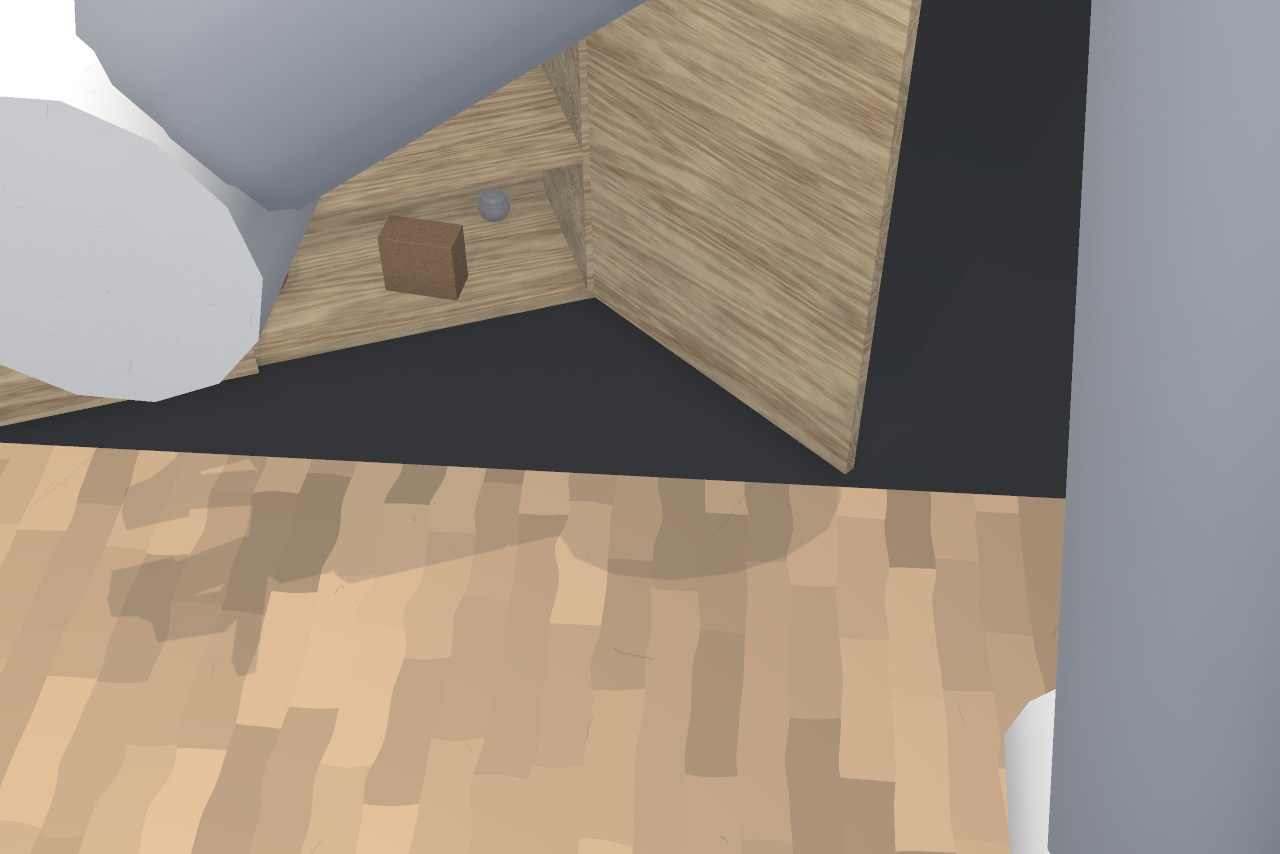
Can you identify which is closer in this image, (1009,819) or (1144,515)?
(1144,515)

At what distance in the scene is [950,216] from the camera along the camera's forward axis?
199.6 cm

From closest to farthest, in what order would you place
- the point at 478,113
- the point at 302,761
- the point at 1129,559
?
1. the point at 1129,559
2. the point at 302,761
3. the point at 478,113

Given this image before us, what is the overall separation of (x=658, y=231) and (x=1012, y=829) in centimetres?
129.0

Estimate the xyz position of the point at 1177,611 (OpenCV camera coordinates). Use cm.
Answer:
(11.1, 3.8, 31.6)

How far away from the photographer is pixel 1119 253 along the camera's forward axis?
267 mm

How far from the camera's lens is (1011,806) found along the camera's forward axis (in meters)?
0.471

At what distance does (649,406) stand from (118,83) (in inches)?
56.78

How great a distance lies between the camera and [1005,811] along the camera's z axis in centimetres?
63.8

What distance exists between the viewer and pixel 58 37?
1.077 feet

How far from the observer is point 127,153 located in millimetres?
320

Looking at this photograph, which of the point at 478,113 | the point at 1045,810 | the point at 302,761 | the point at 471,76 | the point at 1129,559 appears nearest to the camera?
the point at 471,76

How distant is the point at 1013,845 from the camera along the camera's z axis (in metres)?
0.462

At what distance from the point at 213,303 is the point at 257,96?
0.062 m

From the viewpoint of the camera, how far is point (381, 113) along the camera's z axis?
0.304 metres

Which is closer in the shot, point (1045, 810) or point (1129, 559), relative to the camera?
point (1129, 559)

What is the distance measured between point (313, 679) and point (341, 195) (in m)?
1.070

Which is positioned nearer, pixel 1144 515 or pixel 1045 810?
pixel 1144 515

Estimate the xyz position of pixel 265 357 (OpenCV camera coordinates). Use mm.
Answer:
(-440, -82, 1798)

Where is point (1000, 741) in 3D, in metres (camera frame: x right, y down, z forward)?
(0.156, 0.136, 0.661)

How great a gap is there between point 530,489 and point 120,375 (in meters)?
0.402

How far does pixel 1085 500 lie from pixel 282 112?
0.183 meters

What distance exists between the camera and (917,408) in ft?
5.751
